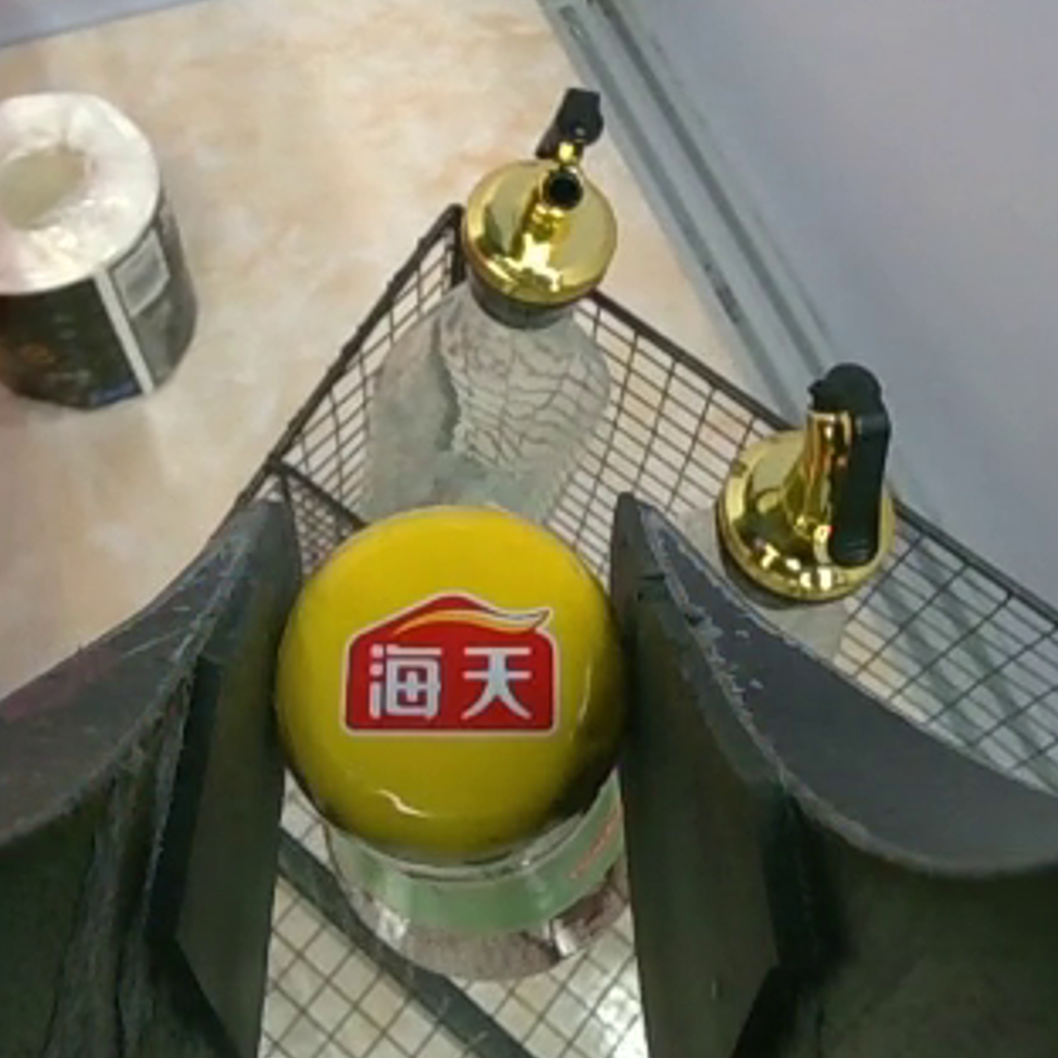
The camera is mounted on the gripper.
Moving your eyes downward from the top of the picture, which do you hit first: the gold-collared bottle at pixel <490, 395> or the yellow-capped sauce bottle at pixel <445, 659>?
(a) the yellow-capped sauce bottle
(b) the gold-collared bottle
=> (b)
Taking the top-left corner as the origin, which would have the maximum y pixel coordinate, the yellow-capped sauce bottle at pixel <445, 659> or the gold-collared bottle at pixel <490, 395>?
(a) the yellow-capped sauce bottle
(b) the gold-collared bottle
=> (a)
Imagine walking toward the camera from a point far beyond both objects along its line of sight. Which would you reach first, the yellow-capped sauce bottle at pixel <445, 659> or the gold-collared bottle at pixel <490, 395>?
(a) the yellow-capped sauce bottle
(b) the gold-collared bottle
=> (b)
